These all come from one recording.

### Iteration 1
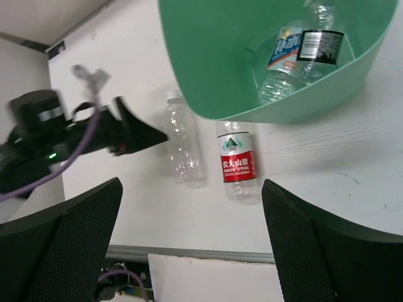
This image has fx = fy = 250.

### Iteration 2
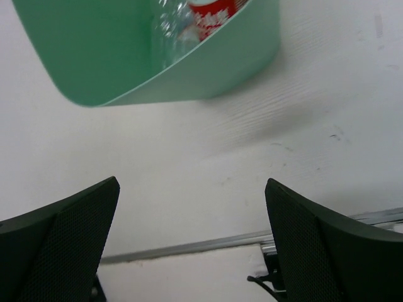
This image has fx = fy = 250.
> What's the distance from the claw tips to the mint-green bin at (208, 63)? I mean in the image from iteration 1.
0.226 metres.
